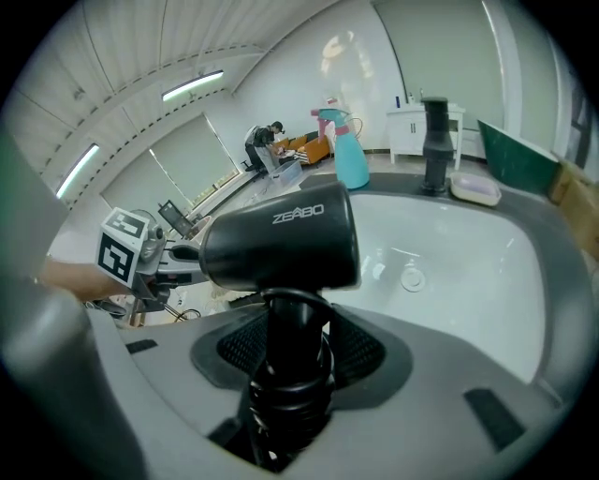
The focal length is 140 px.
Estimate the camera's range to pixel (292,126). Measure in feet. Answer in JSON.
=> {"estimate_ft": 9.3}
How far would I have to move to get from pixel (375,171) to pixel (379,163) in a straight line, in feet? Answer in JSON.
=> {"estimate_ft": 0.9}
How much distance separates the camera from pixel (223,194), in feet? Answer in JSON.
=> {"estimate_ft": 12.3}
Verify: pixel (357,165) has smaller depth from the camera than pixel (204,177). Answer in JSON.
=> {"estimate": true}
Could you tell me how far apart pixel (204,177) and pixel (357,165) really are, in feet? Answer in JSON.
=> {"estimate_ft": 14.6}
does pixel (375,171) sit closer to the lens than pixel (342,139) does
Answer in JSON.
=> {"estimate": false}
